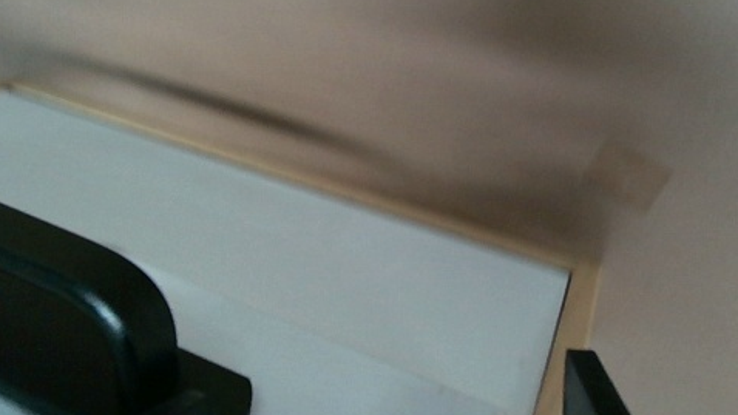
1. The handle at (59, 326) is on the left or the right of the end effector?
Left.
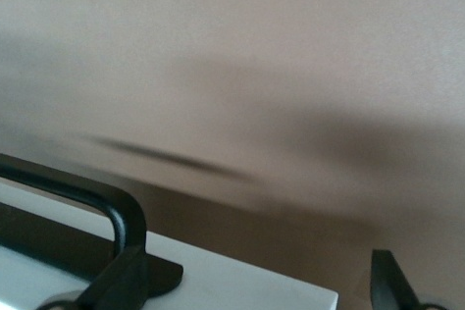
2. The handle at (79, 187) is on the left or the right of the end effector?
Left.
